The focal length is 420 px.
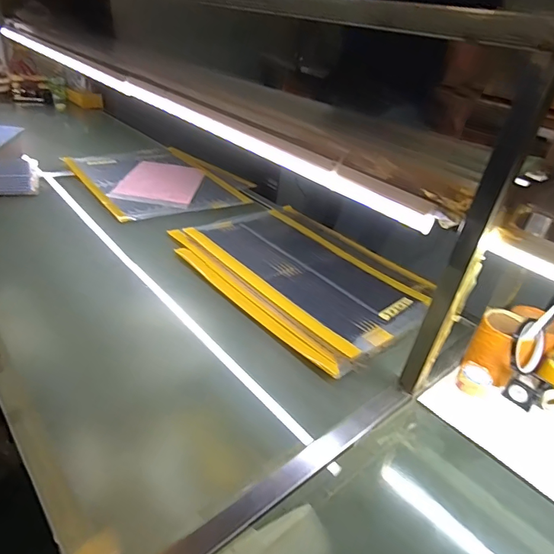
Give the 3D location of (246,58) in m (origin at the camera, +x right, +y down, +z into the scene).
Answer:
(-0.173, -1.236, 2.420)

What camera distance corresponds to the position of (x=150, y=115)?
85.01 inches

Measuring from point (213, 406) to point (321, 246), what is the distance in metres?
0.563

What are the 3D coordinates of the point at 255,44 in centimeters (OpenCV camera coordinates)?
(-11.9, -129.0, 236.8)

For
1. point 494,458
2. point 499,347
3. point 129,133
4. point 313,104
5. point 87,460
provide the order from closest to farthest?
point 87,460
point 494,458
point 499,347
point 313,104
point 129,133

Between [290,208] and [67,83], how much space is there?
158.3 centimetres

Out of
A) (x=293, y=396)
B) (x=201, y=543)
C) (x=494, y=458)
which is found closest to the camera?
(x=201, y=543)

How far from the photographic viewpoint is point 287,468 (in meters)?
0.512

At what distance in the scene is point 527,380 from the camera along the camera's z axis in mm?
723

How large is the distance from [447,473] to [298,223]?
2.413ft

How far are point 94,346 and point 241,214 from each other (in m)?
0.648

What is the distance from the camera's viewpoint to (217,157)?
7.942 ft

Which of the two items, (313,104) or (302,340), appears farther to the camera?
(313,104)

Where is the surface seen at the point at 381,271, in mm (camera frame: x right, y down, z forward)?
(245, -12, 995)

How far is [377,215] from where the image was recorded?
1.510 metres

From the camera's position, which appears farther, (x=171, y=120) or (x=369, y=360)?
(x=171, y=120)

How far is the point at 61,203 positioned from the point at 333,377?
82.7 cm

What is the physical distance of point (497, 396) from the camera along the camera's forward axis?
685 millimetres

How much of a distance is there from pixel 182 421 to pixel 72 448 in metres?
0.136

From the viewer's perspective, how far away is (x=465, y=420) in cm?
63.8

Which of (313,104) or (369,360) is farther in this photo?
(313,104)

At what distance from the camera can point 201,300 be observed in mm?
866

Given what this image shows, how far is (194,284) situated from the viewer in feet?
2.869
